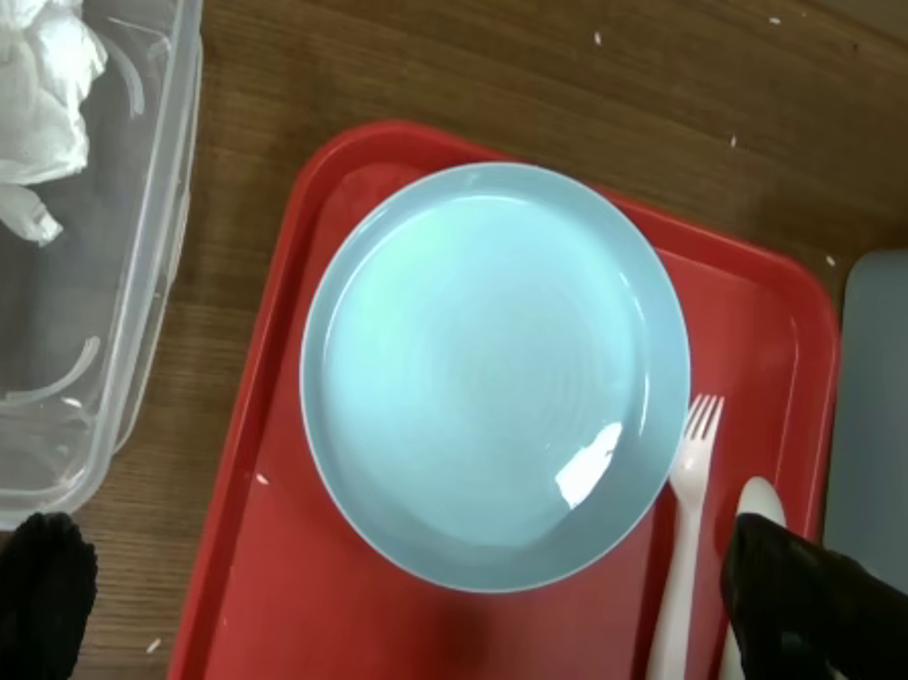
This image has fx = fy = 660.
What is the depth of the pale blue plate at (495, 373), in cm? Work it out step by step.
True size: about 18.6 cm
Opposite edges: (495, 163), (495, 591)
Apparent size = 591 - 163 = 428 px
Depth = focal length * true size / apparent size = 660 * 18.6 / 428 = 28.7 cm
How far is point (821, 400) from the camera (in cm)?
35.1
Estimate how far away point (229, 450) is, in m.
0.259
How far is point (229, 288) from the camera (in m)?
0.276
